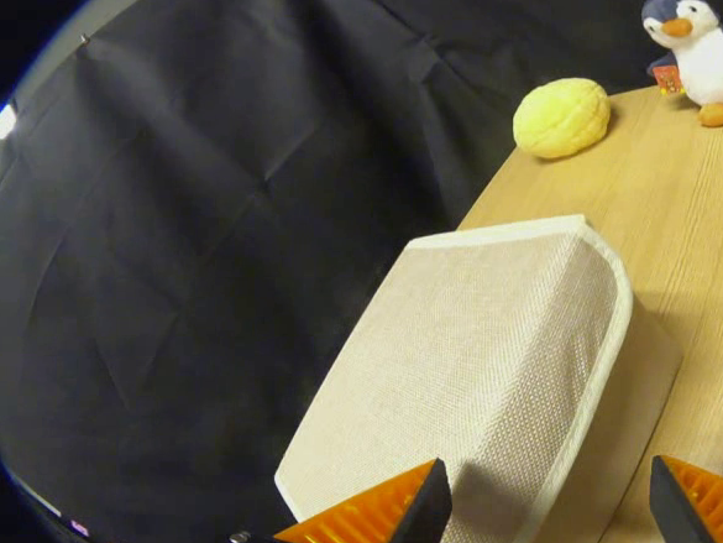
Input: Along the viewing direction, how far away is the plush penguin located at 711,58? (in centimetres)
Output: 29.1
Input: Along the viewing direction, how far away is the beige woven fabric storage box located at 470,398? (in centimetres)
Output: 16.6
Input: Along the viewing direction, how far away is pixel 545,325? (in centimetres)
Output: 16.1
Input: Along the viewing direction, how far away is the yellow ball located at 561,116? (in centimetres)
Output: 49.9
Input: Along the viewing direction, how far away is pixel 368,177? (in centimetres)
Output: 102.5
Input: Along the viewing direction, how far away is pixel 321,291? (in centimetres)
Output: 98.0
